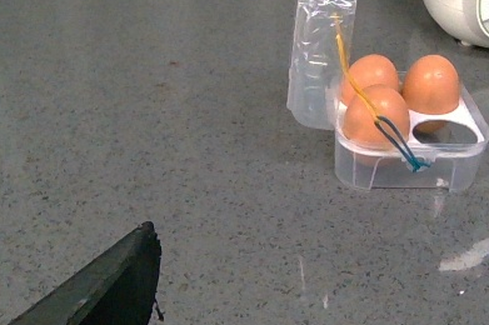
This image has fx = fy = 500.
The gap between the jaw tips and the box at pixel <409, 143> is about 21.2 centimeters.
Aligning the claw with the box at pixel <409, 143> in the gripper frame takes 4.8 centimeters to the right and 8.8 centimeters down.
